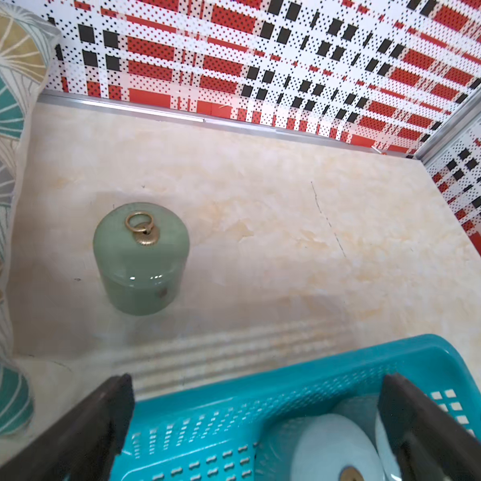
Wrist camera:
> Report the depth value at the green canister.
23.5 cm
> How wide does the green canister measure?
7.5 cm
> How long would the green canister be if I held it up to a ruler?
10.7 cm
